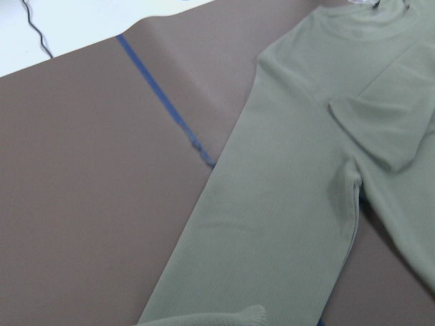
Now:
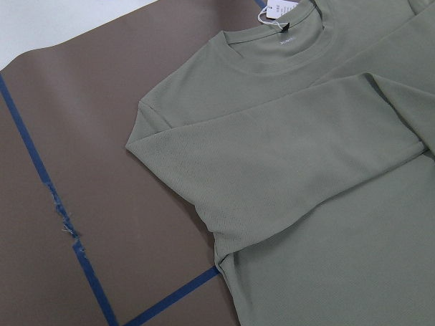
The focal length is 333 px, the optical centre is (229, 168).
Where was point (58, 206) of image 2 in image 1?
[194, 141]
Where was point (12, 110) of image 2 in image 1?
[137, 63]
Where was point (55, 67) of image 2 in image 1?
[173, 31]
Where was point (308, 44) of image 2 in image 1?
[398, 18]
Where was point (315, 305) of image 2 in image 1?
out of view
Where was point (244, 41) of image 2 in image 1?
[340, 15]
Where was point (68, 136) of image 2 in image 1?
[195, 83]
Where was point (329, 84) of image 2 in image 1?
[426, 47]
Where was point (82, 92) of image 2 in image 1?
[202, 50]
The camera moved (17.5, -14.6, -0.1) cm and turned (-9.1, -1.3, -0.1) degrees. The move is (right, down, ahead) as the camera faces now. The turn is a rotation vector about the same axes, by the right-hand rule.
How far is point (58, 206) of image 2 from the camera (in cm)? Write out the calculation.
Same point in image 1: (194, 141)
Lens distortion: small
Without the rotation = (194, 141) rotated by (9.1, 1.3, 0.1) degrees = (201, 87)
Disparity in x = 201 − 58 = 143 px
Pixels from centre = 201 − 229 = -28 px
Depth = (focal length × move right − pixels from centre × move ahead) ÷ disparity = (333 × 17.5 − (-28) × (-0.1)) ÷ 143 = (5827.5 − 2.8) ÷ 143 = 5824.7 ÷ 143 = 40.7 cm
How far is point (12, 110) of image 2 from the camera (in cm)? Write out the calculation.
Same point in image 1: (137, 63)
Lens distortion: small
Without the rotation = (137, 63) rotated by (9.1, 1.3, 0.1) degrees = (140, 2)
Disparity in x = 140 − 12 = 128 px
Pixels from centre = 140 − 229 = -89 px
Depth = (focal length × move right − pixels from centre × move ahead) ÷ disparity = (333 × 17.5 − (-89) × (-0.1)) ÷ 128 = (5827.5 − 8.9) ÷ 128 = 5818.6 ÷ 128 = 45.5 cm
